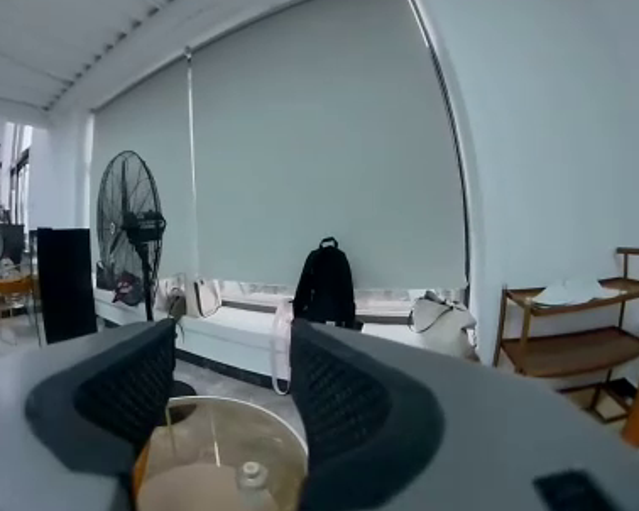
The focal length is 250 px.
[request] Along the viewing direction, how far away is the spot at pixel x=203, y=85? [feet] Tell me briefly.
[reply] Roughly 4.7 ft.
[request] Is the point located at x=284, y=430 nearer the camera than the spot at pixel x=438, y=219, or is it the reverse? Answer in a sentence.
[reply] That would be the point located at x=284, y=430.
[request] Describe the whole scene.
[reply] A black gripper is in front of a grey surface, with a round, clear-looking object holding a small bottle-like item between its fingers. Behind it, a black backpack and several light-coloured bags rest on a ledge below large closed blinds. A black fan stands on the left, and a brown shelf unit stands against the wall on the right.
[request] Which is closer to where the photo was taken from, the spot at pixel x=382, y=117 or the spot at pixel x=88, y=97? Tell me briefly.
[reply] The spot at pixel x=382, y=117.
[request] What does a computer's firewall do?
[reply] Filters network traffic
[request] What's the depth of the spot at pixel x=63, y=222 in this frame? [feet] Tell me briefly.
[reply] Depth: 6.2 ft.
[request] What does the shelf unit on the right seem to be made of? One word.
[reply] Wood
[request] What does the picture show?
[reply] It shows a gripper's view of a room with a fan, a black backpack and bags by blind-covered windows, and a brown shelf unit.
